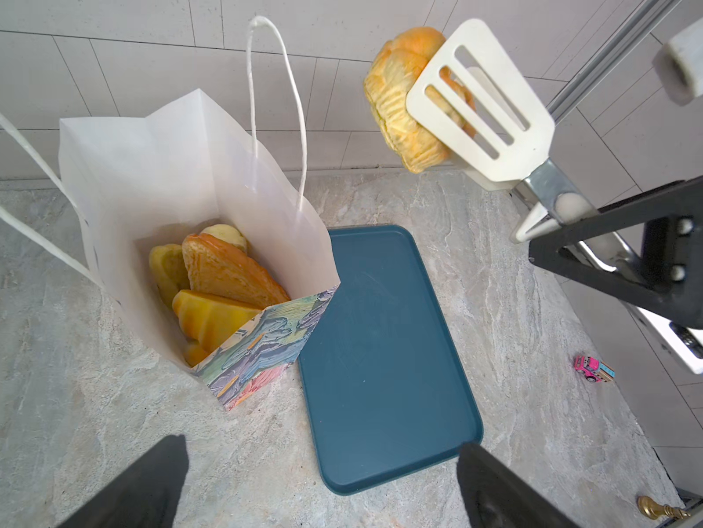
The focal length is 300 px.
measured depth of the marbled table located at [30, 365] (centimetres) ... 33.2
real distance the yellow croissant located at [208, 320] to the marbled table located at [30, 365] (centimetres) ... 29.5
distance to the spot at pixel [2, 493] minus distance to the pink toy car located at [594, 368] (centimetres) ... -30.0
